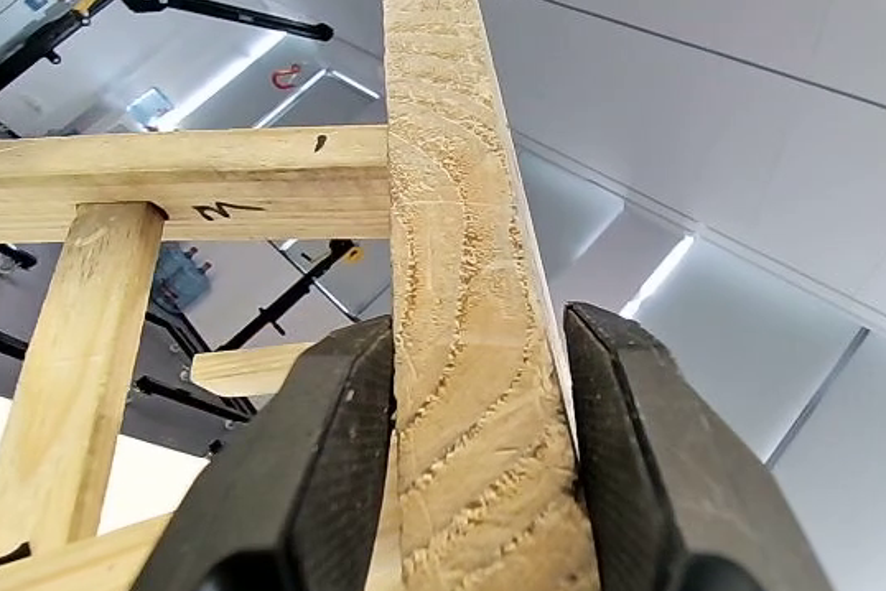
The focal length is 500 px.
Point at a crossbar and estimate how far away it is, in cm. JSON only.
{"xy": [68, 364], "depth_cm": 14.0}
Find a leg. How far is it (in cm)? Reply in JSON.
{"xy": [168, 181], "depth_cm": 15.5}
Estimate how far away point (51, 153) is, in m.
0.164
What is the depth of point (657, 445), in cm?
5.8
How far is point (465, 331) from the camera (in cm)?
8.5
